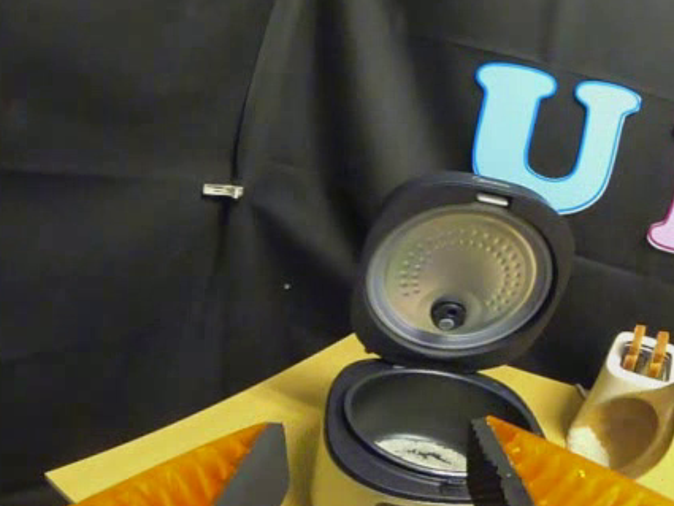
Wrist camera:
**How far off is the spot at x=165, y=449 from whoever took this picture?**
0.559m.

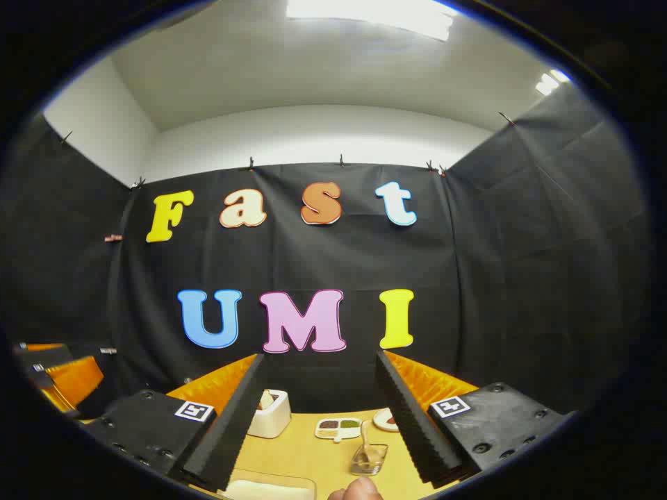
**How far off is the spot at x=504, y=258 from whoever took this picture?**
0.773m.

